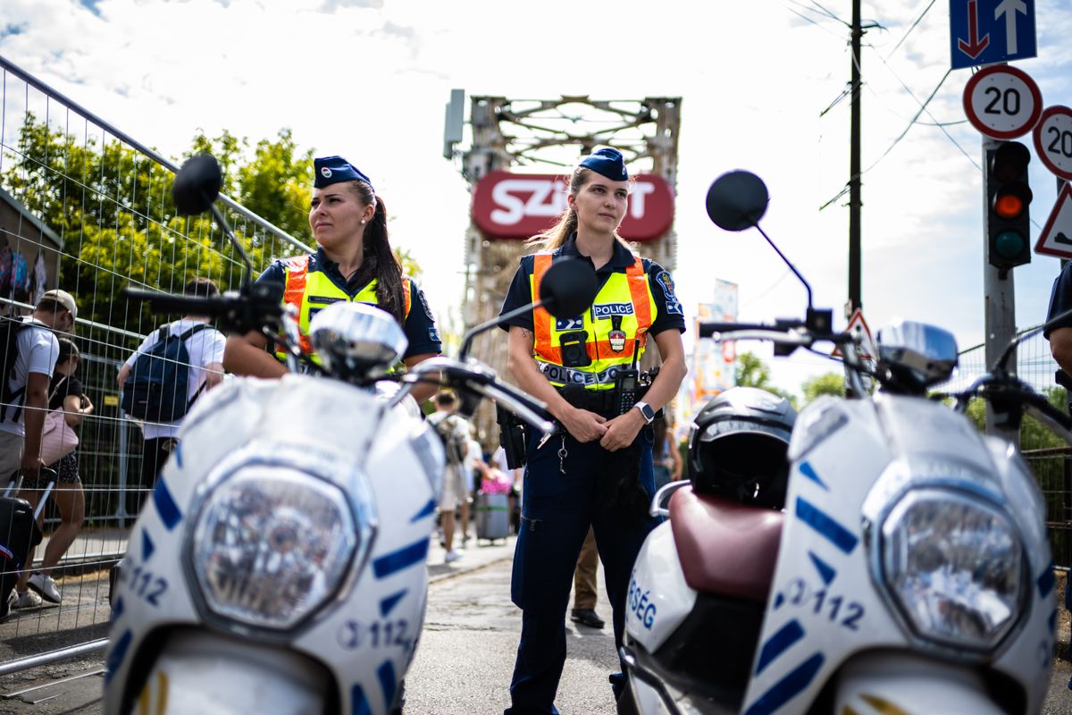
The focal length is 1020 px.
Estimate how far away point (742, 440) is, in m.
2.789
